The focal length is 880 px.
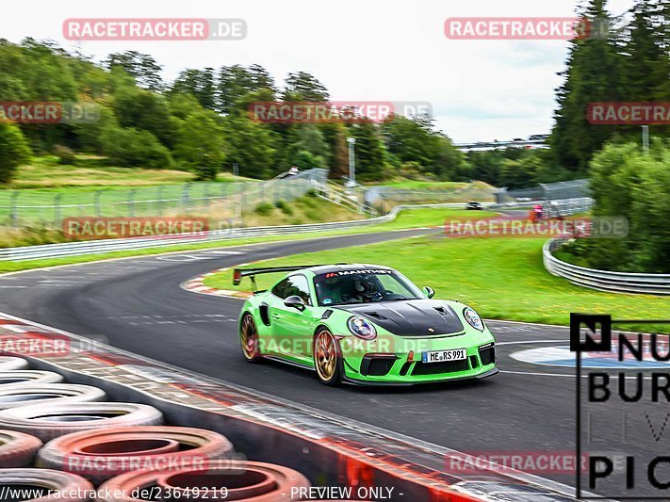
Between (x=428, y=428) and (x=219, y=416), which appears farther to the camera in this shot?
(x=428, y=428)

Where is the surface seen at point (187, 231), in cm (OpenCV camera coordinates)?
(-840, -113, 5063)

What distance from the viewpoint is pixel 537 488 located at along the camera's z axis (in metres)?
4.32

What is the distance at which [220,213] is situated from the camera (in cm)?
5606

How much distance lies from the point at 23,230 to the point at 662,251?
1070 inches

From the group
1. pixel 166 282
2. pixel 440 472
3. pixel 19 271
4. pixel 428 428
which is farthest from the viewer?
pixel 19 271

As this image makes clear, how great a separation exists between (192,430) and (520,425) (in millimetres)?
3005

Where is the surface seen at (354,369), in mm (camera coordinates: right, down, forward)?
(204, 1222, 9108)

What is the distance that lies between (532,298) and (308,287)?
44.8 feet

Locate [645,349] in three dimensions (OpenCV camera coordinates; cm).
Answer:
(415, 132, 1178)

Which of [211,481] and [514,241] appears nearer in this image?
[211,481]

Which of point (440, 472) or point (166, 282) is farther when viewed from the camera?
point (166, 282)

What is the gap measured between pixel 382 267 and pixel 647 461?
522 centimetres

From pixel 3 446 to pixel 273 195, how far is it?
58.9 m

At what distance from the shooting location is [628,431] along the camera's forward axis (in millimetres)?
6736

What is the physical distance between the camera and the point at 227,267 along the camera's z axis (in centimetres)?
3328

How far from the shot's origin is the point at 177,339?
13.3 meters

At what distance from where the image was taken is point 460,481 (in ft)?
13.4

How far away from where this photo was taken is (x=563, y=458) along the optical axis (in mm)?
6074

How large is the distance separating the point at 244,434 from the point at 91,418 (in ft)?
5.50

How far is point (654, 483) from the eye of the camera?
527cm

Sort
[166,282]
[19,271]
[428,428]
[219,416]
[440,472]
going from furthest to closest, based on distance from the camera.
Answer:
[19,271] > [166,282] > [428,428] > [219,416] > [440,472]

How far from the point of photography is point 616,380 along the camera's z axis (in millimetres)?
9227
